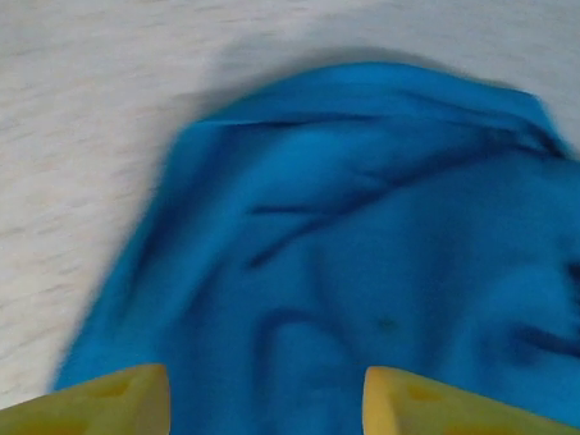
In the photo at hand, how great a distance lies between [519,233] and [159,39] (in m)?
0.204

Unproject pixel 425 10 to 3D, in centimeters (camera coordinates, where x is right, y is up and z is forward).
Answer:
(8.2, 12.5, 30.4)

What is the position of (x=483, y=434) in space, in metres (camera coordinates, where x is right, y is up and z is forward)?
(0.027, -0.031, 0.072)

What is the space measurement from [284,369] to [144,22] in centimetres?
17.8

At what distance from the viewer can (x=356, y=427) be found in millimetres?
230

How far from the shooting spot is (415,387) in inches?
3.23

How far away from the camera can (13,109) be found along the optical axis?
0.211 m

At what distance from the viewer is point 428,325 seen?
0.240 m

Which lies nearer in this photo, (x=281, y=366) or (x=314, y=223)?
(x=281, y=366)

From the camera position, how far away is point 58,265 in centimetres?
21.5

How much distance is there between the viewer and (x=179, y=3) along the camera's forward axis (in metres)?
0.244

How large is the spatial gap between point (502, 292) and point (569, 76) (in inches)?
7.61

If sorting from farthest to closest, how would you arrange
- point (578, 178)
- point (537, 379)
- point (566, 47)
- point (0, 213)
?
point (566, 47) > point (578, 178) > point (537, 379) > point (0, 213)

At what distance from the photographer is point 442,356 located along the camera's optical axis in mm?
231

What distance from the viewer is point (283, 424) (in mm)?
224

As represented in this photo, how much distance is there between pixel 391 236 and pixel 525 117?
127mm

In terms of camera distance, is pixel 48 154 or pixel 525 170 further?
pixel 525 170

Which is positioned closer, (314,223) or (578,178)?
(314,223)

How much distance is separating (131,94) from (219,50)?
5.1cm

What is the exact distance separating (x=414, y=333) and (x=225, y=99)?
0.147 m

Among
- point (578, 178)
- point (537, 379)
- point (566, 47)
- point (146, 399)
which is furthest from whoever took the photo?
point (566, 47)

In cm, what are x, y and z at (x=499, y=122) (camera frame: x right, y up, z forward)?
(12.5, 5.7, 30.3)

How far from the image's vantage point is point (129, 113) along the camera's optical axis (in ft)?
0.758
